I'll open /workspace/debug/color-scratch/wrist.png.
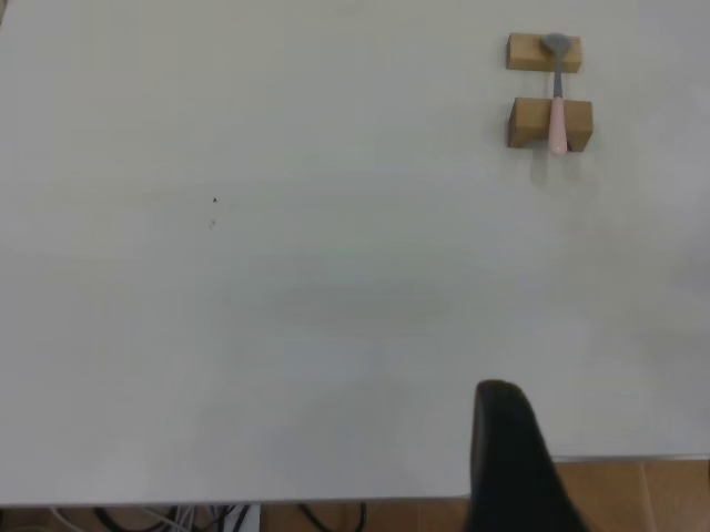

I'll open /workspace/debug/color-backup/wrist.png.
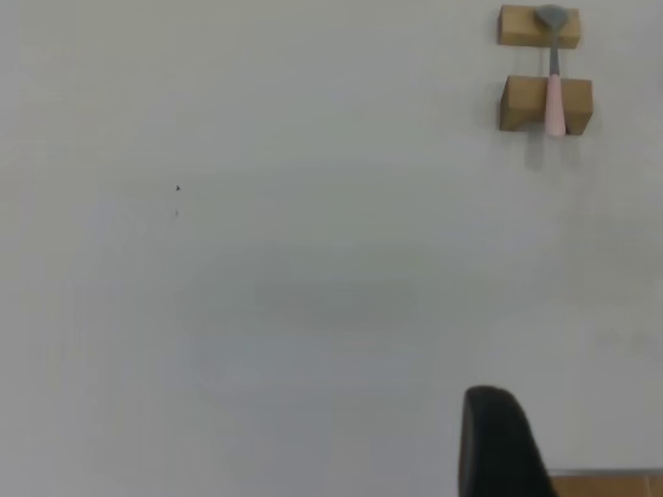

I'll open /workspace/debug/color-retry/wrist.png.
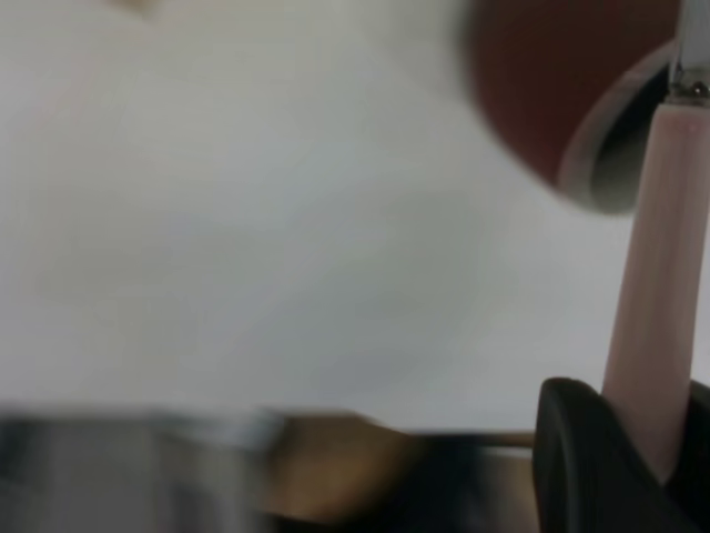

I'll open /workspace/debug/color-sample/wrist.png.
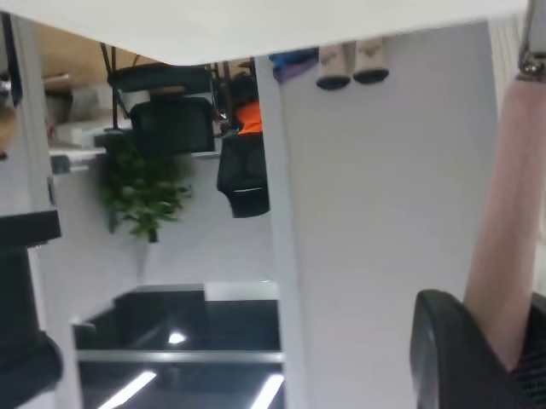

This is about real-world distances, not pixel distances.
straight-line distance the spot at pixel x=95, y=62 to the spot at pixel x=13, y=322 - 355 cm
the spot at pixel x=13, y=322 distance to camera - 45 cm
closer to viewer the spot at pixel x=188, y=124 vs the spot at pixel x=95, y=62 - the spot at pixel x=188, y=124
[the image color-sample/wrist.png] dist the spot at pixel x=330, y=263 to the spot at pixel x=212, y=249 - 294 cm
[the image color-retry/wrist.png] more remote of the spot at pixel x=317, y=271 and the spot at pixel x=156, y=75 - the spot at pixel x=317, y=271
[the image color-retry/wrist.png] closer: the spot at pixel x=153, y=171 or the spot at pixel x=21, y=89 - the spot at pixel x=21, y=89
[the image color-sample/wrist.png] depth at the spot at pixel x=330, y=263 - 156 cm
